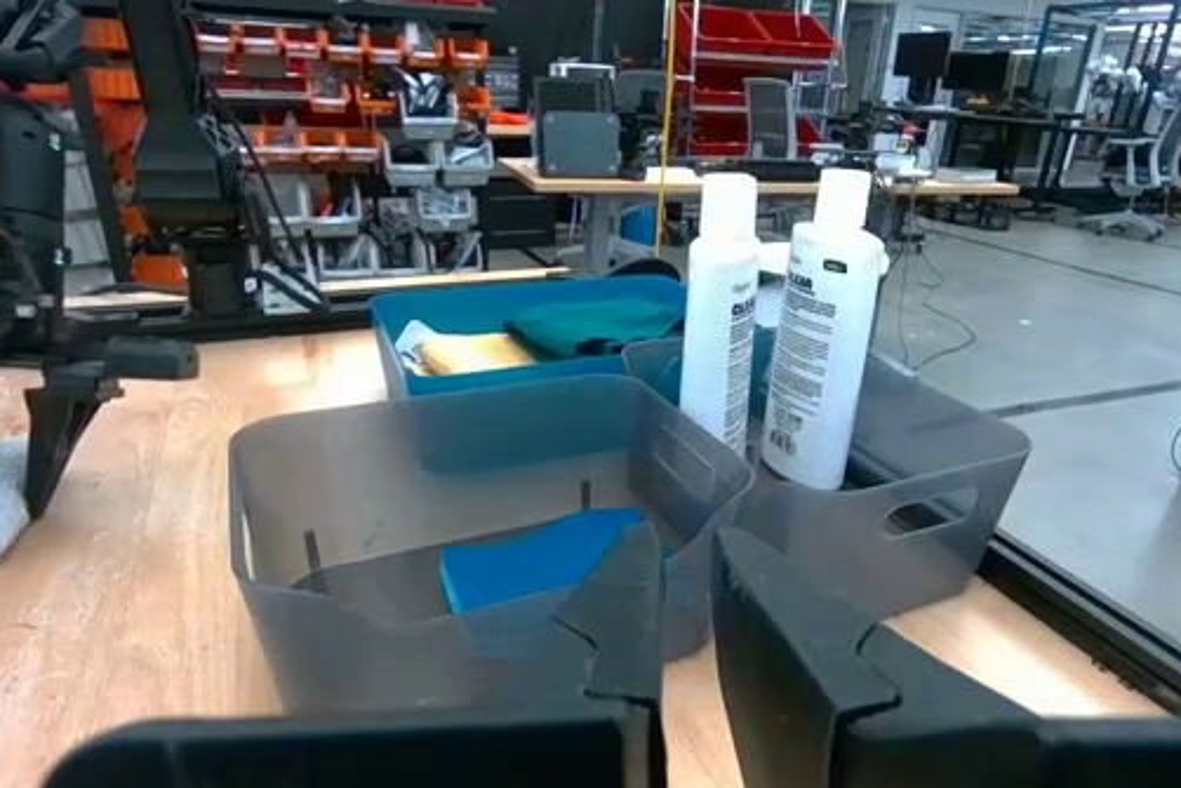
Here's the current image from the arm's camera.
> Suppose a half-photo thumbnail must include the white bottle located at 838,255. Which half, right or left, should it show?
right
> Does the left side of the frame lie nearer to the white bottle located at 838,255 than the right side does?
no
